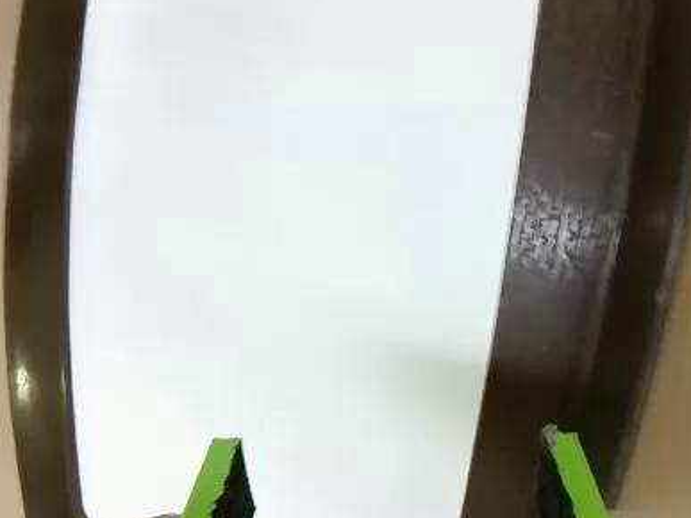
<question>closer one? pixel (52, 309) / pixel (322, 497)</question>
<answer>Pixel (322, 497).</answer>
<question>What's the camera's distance to pixel (41, 292)? No need to be exact.</question>
<answer>About 0.30 meters.</answer>
<question>Is pixel (393, 111) farther from the camera than pixel (263, 383), or is it the other way around?</question>
<answer>Pixel (263, 383).</answer>
<question>distance pixel (41, 292) and pixel (25, 81)
No need to be exact.</question>
<answer>About 0.10 meters.</answer>
<question>Tell me the distance from the viewpoint to pixel (25, 81). No need to be exact.</question>
<answer>About 0.28 meters.</answer>
